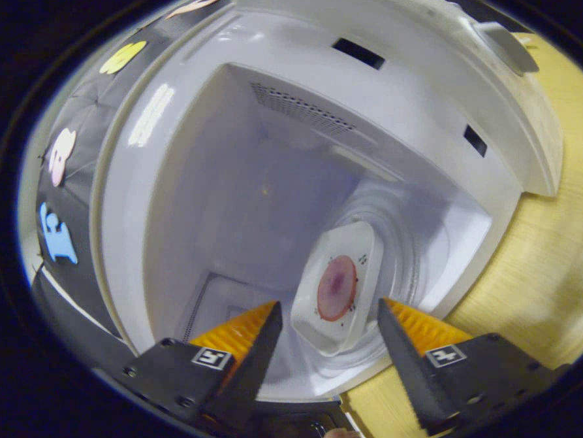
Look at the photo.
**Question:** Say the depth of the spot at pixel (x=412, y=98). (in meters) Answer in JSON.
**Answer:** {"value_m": 0.068}

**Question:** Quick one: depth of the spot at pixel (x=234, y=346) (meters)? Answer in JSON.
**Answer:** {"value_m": 0.074}

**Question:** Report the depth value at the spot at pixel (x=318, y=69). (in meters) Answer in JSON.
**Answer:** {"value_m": 0.065}

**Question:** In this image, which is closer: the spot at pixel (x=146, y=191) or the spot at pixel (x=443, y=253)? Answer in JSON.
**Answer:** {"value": "spot at pixel (x=146, y=191)"}

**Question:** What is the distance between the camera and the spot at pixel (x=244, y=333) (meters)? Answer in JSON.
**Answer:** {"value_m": 0.087}

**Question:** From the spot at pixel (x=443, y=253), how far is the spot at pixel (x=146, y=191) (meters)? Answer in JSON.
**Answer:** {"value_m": 0.191}

